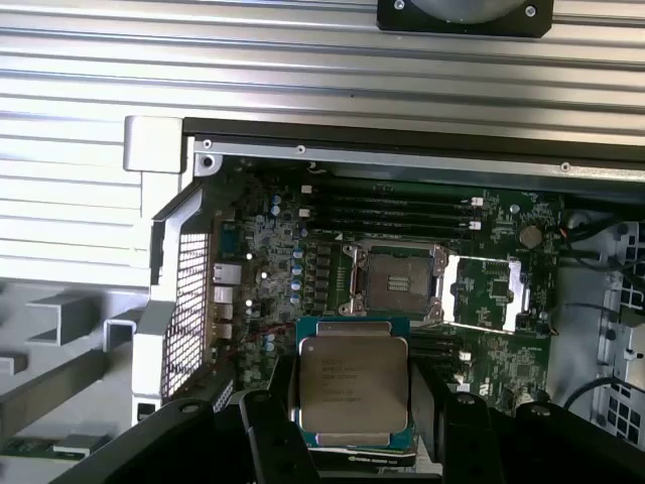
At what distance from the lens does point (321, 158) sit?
0.693ft

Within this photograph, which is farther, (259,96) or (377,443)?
(259,96)

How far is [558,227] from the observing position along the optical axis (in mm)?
354

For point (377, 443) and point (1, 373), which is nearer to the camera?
point (377, 443)

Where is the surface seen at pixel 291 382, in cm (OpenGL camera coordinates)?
(-1.1, -4.7, -13.8)

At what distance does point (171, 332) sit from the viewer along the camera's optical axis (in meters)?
0.242

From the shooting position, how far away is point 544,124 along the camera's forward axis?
0.370 meters

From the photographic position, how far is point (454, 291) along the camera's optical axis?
356mm

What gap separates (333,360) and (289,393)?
0.093ft

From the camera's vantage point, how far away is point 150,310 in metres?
0.228

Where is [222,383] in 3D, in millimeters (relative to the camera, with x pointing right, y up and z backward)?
(-85, -115, -332)

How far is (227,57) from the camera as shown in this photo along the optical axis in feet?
1.242

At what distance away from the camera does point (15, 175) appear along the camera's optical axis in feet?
1.284

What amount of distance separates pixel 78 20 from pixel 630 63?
52.3 cm

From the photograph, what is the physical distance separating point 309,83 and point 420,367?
309 millimetres

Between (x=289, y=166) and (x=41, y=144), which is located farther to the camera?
(x=41, y=144)

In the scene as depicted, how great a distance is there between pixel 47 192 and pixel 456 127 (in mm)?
403

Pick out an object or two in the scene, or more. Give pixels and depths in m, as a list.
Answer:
- chip (353, 387): 0.156 m
